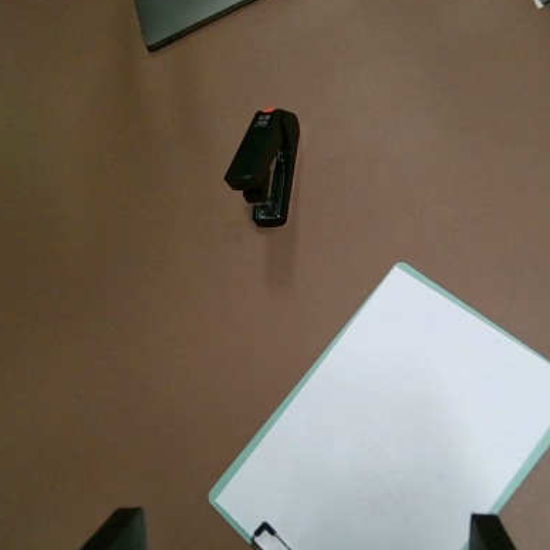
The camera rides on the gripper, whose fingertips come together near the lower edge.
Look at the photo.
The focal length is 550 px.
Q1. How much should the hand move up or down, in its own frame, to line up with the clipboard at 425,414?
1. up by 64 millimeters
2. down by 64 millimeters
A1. 2.

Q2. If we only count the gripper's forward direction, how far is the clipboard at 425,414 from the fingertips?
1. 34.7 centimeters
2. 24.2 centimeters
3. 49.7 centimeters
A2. 1.

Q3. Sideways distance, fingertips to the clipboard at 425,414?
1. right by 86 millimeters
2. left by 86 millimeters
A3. 1.

